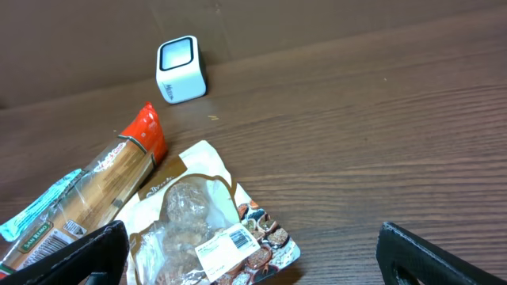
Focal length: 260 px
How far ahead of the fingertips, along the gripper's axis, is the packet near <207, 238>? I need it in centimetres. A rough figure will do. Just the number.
11
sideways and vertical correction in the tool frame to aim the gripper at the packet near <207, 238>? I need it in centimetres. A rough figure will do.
4 left / 11 down
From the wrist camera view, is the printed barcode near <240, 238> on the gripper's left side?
Yes
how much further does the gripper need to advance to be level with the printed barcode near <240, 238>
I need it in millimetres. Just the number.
98
